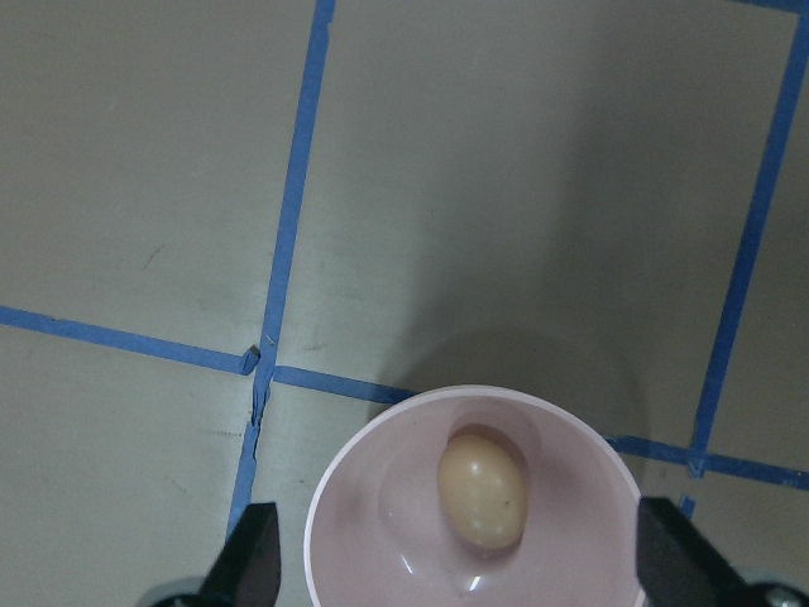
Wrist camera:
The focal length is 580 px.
What's the approach distance from the fingertips to the egg (cm)?
about 11.9 centimetres
Q: lateral offset of the egg from the end effector's fingertips. (in cm)
2.3 centimetres right
